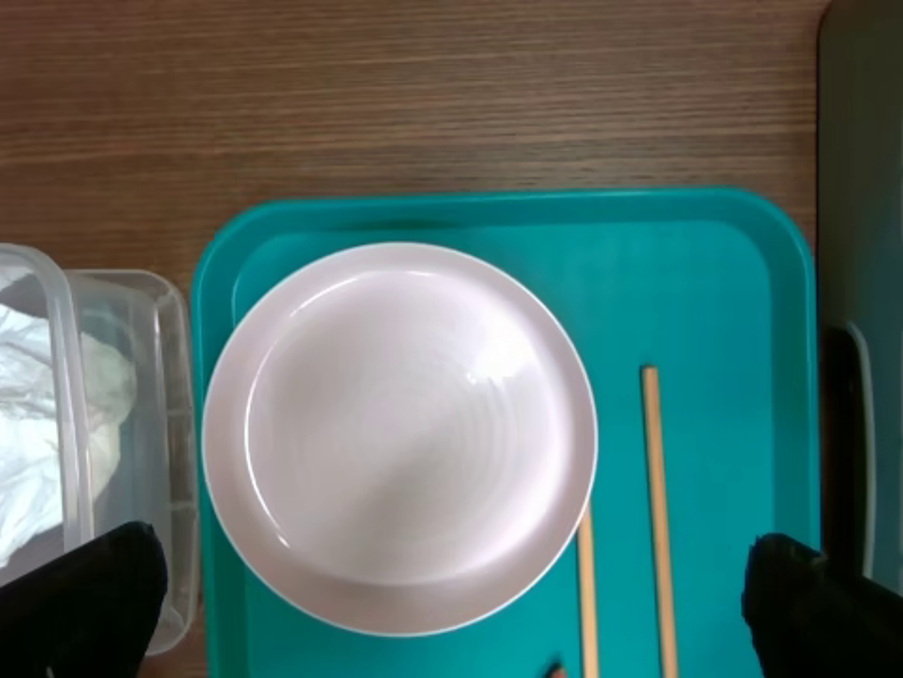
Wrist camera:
For the fingertips to be even with the white bowl at 403,420, the arm must advance 7 inches.
To line up with the white bowl at 403,420, the gripper must shift left.
